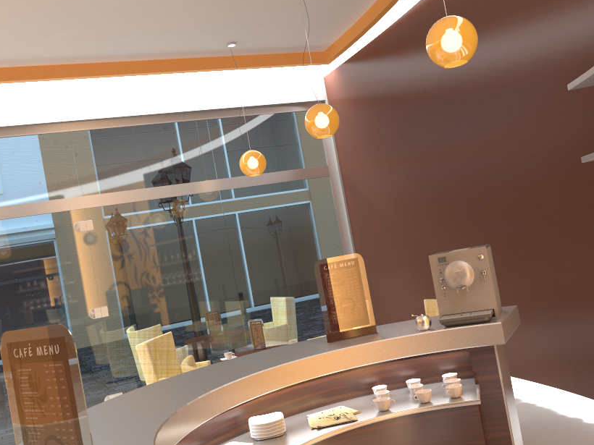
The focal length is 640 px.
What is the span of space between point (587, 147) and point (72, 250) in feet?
17.6

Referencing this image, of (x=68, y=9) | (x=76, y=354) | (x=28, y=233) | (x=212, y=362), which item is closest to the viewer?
(x=76, y=354)

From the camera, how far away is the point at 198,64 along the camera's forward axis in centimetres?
747

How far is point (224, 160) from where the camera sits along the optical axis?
8.02 meters

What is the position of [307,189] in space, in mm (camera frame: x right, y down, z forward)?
(136, -434, 8426)

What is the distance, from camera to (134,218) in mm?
7499

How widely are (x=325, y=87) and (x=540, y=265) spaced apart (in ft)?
14.1

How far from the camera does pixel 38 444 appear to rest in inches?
49.1

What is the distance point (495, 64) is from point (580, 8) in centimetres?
127

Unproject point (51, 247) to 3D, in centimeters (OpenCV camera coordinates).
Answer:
(-274, 28, 710)

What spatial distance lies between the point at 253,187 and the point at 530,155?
3.85 m

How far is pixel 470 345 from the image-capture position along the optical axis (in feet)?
9.61

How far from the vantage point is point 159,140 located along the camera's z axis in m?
7.72

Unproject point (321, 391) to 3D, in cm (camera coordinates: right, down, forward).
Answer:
(12, 81, 306)

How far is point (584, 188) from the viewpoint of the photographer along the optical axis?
447cm

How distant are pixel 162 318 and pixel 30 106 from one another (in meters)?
2.82

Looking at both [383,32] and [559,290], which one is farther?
[383,32]

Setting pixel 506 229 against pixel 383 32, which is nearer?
pixel 506 229

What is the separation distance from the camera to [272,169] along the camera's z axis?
8.26 metres

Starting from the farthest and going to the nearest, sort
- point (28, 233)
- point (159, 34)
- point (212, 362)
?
point (212, 362) > point (28, 233) > point (159, 34)

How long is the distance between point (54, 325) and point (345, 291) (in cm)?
216

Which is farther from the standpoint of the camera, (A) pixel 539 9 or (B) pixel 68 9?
(B) pixel 68 9

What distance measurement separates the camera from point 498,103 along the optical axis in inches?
215
